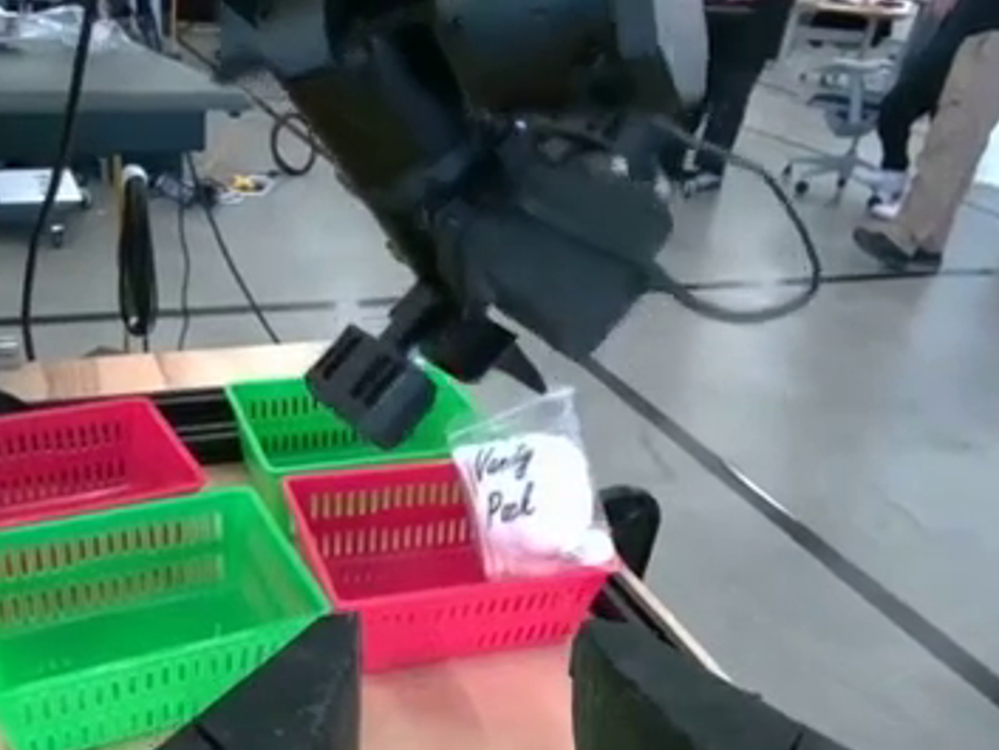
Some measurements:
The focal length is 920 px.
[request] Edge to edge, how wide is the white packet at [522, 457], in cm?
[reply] Approximately 6.7 cm
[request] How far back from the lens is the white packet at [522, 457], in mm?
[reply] Approximately 477 mm
